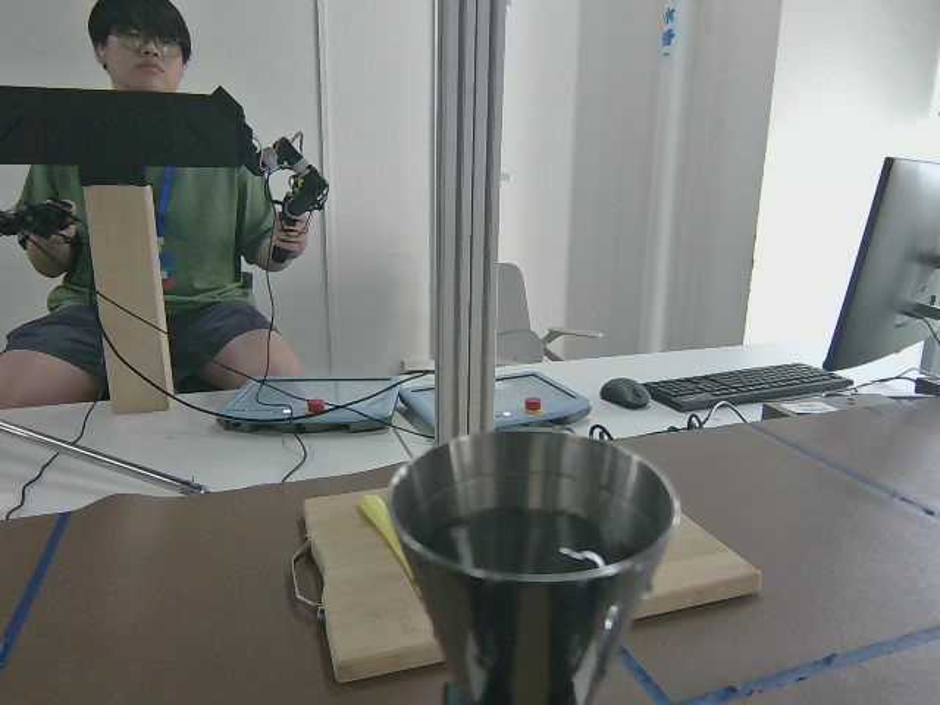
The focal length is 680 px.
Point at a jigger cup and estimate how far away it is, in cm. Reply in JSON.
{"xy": [539, 620], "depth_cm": 17.5}
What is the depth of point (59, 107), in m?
1.078
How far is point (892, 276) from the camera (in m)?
1.052
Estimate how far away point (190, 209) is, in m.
1.616
